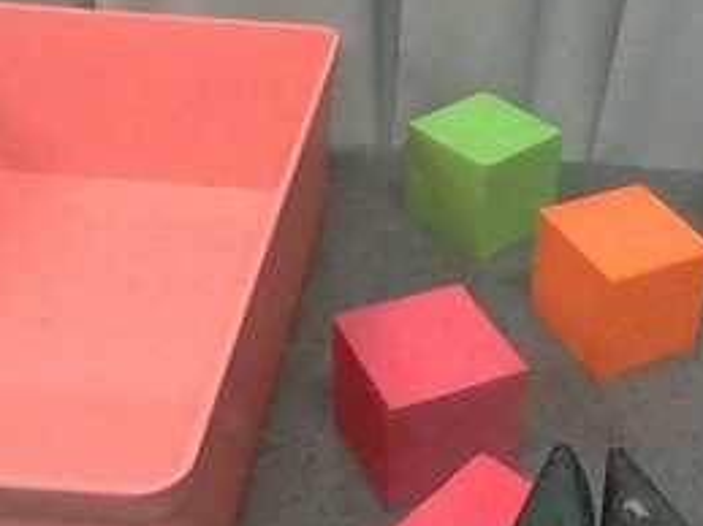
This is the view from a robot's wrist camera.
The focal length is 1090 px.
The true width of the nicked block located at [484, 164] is 0.082 m.
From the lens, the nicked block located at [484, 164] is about 0.554 m away.
